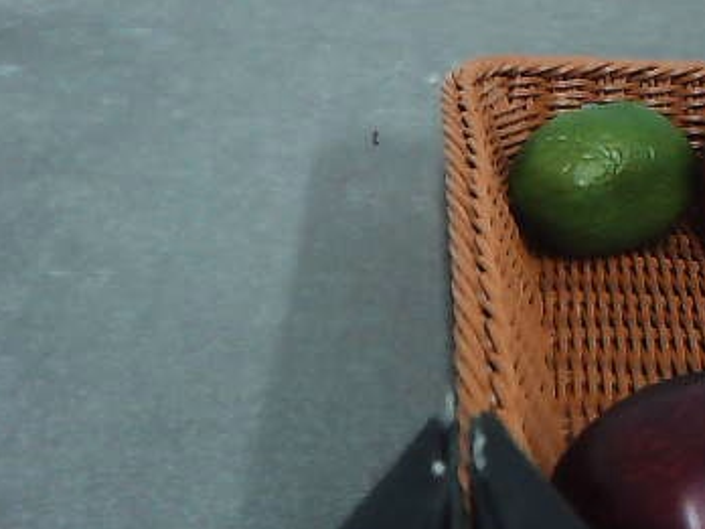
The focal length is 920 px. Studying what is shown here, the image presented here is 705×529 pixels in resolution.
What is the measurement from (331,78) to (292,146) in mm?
88

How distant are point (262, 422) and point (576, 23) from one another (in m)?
0.427

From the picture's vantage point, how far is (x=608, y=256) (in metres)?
0.353

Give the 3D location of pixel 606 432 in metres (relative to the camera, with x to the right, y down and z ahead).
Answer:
(0.059, 0.039, 0.210)

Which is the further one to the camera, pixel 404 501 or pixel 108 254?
pixel 108 254

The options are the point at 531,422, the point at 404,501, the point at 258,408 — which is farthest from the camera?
the point at 258,408

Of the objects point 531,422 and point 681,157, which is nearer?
point 531,422

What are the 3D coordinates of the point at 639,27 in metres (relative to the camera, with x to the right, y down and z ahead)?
(0.200, -0.166, 0.620)

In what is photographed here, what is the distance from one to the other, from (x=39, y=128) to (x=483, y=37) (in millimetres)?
279

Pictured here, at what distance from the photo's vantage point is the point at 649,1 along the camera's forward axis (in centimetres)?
66.6

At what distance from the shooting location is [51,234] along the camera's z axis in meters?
0.397

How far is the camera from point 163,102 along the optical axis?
1.659 feet

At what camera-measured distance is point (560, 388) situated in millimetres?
296

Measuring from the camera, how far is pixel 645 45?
0.589 metres

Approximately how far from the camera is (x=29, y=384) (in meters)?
0.322

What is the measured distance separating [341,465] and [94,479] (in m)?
0.072

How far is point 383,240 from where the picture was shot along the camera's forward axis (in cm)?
39.3

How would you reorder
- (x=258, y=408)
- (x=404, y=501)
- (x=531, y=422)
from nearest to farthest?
1. (x=404, y=501)
2. (x=531, y=422)
3. (x=258, y=408)

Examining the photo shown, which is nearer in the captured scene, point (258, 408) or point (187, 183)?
point (258, 408)

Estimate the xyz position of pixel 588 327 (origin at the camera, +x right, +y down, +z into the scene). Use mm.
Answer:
(84, 23, 321)

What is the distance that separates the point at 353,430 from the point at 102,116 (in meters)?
0.263

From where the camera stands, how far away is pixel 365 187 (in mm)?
431

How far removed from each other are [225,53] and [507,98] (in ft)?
0.759
